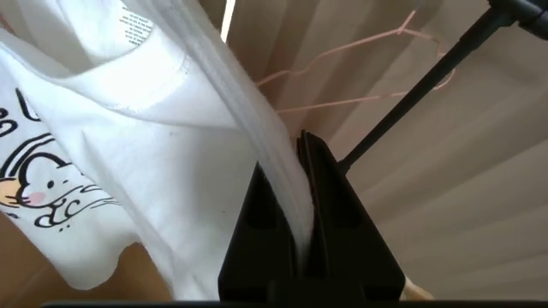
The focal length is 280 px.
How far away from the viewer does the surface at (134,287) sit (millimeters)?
Looks like 1043 mm.
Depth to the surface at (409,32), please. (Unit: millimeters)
Close to 552 mm.
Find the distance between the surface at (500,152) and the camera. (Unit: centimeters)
Depth: 65.4 cm.
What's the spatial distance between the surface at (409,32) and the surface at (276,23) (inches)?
Roughly 12.5 in.
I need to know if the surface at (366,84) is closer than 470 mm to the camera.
no
